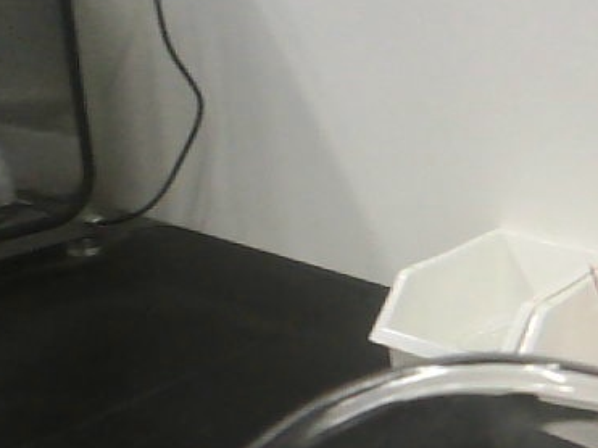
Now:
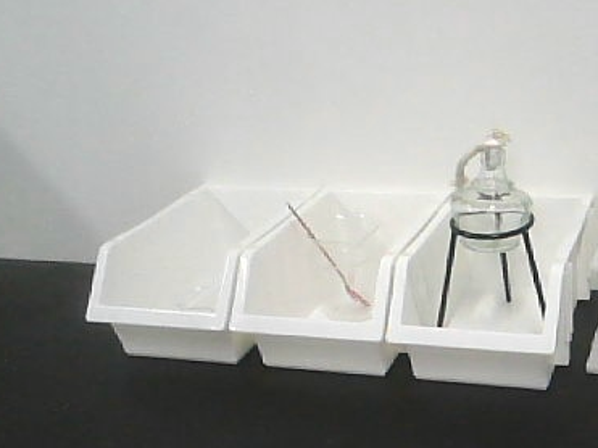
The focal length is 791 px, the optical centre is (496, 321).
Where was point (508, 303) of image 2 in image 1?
out of view
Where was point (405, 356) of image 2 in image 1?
out of view
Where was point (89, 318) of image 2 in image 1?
[372, 338]
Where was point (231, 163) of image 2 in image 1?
[531, 213]
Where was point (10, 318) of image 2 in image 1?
[296, 318]
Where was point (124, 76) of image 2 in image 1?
[454, 113]
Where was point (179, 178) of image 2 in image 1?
[477, 217]
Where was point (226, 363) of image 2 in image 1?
hidden
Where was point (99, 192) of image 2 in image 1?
[398, 216]
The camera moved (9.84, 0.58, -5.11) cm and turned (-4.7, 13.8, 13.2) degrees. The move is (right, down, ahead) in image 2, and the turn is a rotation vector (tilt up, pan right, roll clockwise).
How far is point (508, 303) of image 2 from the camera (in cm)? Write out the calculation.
Match in image 1: out of view, so can't triangulate
Estimated depth ≈ 87.0 cm
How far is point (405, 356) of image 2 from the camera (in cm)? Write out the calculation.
Match in image 1: out of view, so can't triangulate
Estimated depth ≈ 78.8 cm
